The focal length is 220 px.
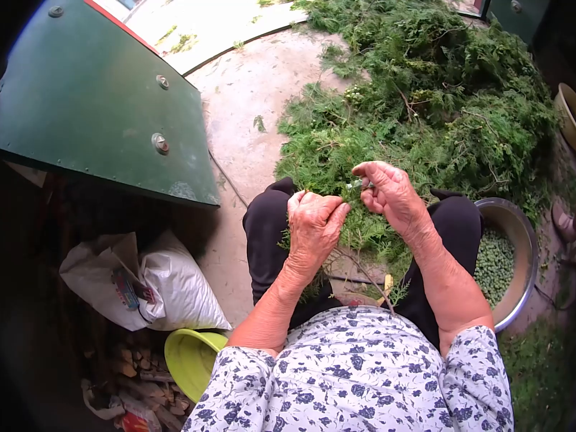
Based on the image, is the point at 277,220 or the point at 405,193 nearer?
the point at 405,193

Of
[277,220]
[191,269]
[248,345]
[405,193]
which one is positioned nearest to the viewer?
[405,193]

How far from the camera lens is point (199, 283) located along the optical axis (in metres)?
0.84

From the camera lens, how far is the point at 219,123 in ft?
3.39

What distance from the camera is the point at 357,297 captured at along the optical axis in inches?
19.12

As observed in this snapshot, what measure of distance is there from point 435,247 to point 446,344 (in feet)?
0.53

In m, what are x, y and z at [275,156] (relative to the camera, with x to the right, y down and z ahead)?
(-0.056, -0.251, 0.912)

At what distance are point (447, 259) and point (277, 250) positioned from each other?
272 mm

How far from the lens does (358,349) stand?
0.790 ft

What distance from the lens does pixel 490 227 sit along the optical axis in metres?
0.54

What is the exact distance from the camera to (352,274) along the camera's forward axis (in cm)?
75.4

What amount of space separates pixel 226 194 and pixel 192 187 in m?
0.20

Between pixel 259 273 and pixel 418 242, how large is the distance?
270 millimetres

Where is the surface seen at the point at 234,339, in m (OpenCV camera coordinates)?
(-0.088, 0.193, 0.303)

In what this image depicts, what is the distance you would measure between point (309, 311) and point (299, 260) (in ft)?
0.51

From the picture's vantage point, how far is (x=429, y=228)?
256 millimetres

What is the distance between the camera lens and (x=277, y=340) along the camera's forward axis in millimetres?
302

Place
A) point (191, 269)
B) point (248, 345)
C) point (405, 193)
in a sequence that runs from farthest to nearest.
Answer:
point (191, 269) → point (248, 345) → point (405, 193)

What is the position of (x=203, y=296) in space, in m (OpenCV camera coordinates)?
(-0.356, 0.331, 0.834)

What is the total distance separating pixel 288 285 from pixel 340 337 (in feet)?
0.37

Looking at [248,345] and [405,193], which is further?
[248,345]

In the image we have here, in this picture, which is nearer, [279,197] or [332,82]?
[279,197]

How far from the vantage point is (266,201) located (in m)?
0.39
